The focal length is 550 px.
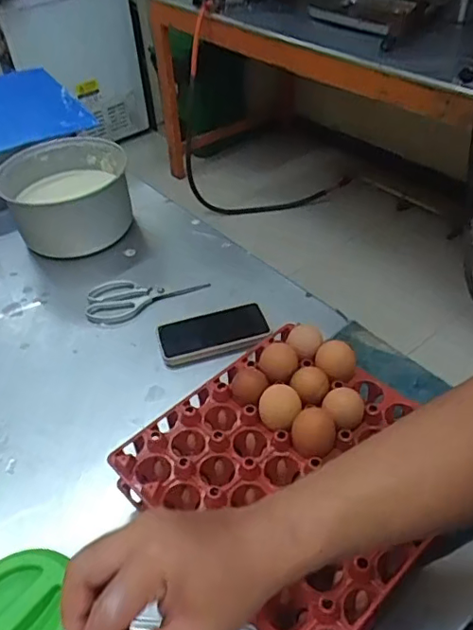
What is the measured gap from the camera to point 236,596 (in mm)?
319

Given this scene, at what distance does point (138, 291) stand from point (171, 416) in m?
0.33

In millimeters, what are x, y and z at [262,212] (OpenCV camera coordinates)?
(117, -464, 2500)

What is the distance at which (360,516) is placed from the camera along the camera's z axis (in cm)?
34.0

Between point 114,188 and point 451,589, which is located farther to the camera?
point 114,188

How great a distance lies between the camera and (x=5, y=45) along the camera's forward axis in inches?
88.01

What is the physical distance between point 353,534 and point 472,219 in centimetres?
224.2

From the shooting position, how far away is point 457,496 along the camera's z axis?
13.77 inches

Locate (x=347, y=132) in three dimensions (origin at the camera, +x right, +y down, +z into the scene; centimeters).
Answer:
(49.4, -80.9, 246.8)

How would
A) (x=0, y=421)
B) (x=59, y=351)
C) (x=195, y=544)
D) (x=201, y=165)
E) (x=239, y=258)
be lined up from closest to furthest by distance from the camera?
(x=195, y=544), (x=0, y=421), (x=59, y=351), (x=239, y=258), (x=201, y=165)

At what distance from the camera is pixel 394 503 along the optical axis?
1.125 ft

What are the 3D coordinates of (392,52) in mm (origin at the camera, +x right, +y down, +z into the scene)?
(481, -811, 1724)

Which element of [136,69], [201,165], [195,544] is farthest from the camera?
[201,165]

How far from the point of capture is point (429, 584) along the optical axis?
0.55m

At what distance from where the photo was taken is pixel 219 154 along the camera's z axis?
270.9 centimetres

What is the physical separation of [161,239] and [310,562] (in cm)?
70.9

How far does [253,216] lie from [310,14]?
0.99m

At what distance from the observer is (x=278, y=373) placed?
64.6 centimetres

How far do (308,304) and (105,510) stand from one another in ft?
1.42

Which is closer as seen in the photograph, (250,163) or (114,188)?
(114,188)

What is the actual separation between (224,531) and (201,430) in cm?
27.4

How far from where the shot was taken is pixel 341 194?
2567mm

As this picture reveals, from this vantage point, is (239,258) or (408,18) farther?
(408,18)
